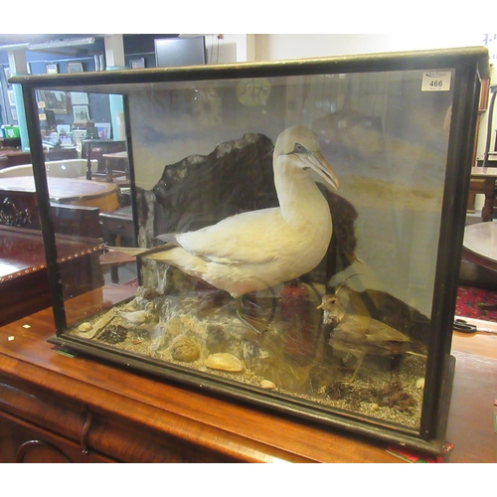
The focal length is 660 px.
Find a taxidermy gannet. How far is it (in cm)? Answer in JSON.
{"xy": [264, 229], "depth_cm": 131.5}
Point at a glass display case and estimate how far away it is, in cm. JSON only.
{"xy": [286, 231], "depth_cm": 129.7}
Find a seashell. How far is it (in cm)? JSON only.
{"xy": [224, 362], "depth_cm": 138.1}
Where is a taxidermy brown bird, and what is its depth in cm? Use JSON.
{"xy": [363, 333], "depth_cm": 129.0}
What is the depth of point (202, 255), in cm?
140.4
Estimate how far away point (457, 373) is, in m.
1.45
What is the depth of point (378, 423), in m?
1.23
